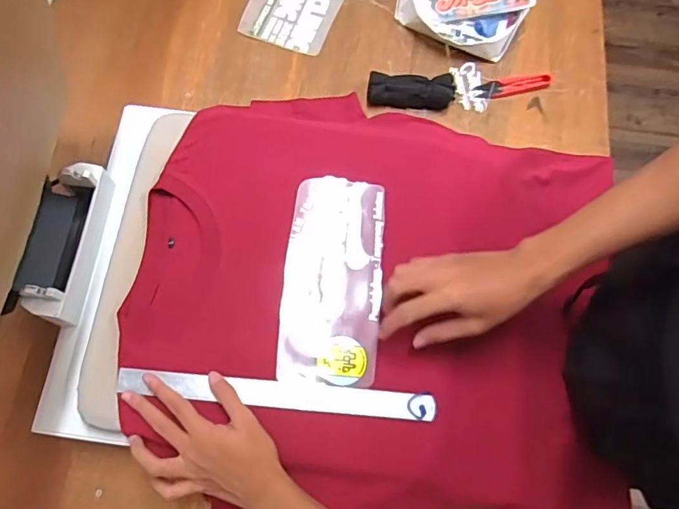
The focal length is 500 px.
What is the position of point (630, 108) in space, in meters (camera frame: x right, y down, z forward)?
(0.981, -0.497, 1.800)

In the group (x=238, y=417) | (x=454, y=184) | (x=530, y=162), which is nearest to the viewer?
(x=238, y=417)

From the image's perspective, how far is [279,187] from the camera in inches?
23.97

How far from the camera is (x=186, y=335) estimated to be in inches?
20.75

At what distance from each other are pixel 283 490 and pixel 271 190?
0.331 meters

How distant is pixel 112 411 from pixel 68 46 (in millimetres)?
583

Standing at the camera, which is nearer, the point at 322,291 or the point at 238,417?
the point at 238,417

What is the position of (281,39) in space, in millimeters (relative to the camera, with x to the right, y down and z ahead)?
(-93, -345, 804)

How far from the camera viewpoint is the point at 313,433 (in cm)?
52.3

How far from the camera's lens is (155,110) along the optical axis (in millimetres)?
639

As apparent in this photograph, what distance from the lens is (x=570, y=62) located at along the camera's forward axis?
842mm

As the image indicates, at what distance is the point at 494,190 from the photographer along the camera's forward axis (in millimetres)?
660

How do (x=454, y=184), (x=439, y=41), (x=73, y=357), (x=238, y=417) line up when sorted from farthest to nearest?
(x=439, y=41) → (x=454, y=184) → (x=73, y=357) → (x=238, y=417)

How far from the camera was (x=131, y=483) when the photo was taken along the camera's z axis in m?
0.582

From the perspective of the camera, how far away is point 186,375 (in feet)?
1.712

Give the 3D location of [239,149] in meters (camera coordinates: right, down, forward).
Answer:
(-0.126, -0.132, 0.624)

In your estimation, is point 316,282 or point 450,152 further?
point 450,152

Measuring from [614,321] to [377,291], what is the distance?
9.73 inches

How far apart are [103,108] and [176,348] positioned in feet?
1.415

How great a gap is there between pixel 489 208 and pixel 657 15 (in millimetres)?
1807

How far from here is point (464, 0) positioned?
82.0 cm

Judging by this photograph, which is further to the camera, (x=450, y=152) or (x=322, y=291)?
(x=450, y=152)

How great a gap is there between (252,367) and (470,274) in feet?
0.791
